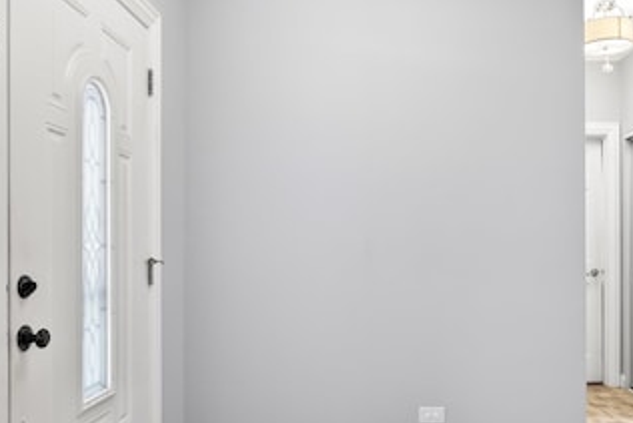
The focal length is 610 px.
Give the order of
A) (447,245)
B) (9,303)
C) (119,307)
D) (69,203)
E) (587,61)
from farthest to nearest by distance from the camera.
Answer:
(587,61) → (447,245) → (119,307) → (69,203) → (9,303)

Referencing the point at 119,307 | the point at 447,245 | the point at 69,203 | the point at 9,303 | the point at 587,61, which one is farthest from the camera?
the point at 587,61

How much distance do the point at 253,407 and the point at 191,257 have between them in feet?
2.62

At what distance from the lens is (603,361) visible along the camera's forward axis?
15.5ft

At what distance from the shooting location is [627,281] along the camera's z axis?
4.54 meters

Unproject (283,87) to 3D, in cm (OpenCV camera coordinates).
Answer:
(-15, -60, 310)

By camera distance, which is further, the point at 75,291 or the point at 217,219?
the point at 217,219

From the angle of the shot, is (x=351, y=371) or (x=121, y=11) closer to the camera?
(x=121, y=11)

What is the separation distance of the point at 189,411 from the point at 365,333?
94 cm

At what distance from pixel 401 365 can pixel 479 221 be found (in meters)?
0.81

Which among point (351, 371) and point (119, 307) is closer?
point (119, 307)

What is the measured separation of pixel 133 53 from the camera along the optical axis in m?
2.52

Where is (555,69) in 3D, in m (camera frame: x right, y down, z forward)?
(1.18, -0.70, 2.95)

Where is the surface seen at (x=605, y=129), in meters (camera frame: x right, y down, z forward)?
(2.34, -0.66, 4.76)

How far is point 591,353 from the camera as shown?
475cm

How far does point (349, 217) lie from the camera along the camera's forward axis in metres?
3.04

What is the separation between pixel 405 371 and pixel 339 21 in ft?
5.78

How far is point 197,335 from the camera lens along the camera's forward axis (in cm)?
307

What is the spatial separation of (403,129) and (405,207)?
15.2 inches

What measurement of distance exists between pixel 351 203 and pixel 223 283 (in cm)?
74

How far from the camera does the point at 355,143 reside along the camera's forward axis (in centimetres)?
305

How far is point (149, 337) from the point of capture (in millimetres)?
2631

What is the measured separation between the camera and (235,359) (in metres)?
3.05
